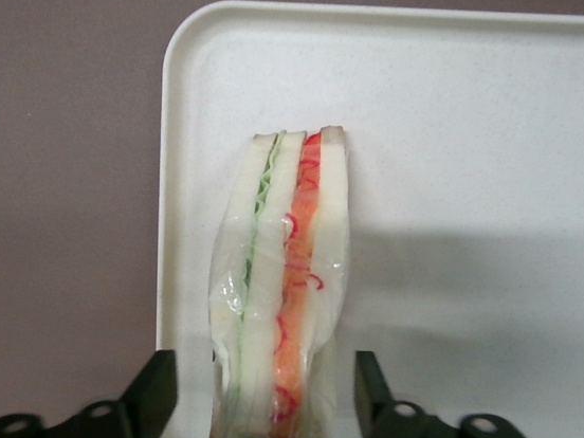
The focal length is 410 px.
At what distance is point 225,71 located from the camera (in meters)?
0.210

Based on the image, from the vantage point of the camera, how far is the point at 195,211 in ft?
0.721

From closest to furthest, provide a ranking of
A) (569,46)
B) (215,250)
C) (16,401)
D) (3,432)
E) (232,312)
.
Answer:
(3,432) < (232,312) < (215,250) < (569,46) < (16,401)

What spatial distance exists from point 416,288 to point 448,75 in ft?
0.351

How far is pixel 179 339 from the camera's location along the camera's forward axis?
230 millimetres

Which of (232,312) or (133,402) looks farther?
(232,312)

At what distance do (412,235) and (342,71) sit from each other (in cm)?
8.9

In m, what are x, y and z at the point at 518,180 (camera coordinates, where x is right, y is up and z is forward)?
(0.112, 0.019, 0.201)

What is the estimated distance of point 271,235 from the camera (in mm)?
161

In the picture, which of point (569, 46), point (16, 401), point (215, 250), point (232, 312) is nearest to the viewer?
point (232, 312)

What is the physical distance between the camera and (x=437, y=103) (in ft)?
0.661

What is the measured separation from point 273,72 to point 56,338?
0.650 feet

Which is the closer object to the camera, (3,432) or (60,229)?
(3,432)

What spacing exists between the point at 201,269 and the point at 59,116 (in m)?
0.113

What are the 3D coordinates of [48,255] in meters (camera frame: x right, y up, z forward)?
(-0.141, -0.021, 0.237)

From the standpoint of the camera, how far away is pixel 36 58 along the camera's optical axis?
224 millimetres

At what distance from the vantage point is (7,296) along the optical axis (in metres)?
0.243

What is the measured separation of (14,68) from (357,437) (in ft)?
0.908

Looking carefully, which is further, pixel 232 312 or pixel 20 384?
pixel 20 384

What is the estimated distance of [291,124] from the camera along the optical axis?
0.687 ft

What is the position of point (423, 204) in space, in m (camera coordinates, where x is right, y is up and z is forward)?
(0.067, 0.007, 0.208)

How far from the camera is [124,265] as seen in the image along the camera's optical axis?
23.2 cm

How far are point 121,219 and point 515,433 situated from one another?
20.6 cm
